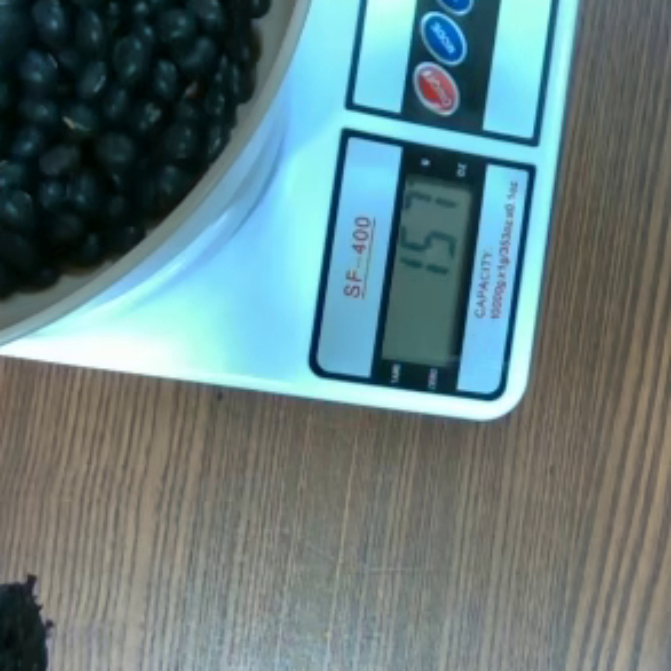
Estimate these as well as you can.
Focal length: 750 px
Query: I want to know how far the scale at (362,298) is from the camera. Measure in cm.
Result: Approximately 20.2 cm.
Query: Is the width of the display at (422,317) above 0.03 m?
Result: No.
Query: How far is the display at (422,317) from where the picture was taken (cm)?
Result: Close to 20.5 cm.
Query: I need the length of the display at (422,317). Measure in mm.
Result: Looks like 50 mm.
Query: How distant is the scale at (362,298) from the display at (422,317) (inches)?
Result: Straight line: 0.7 in.
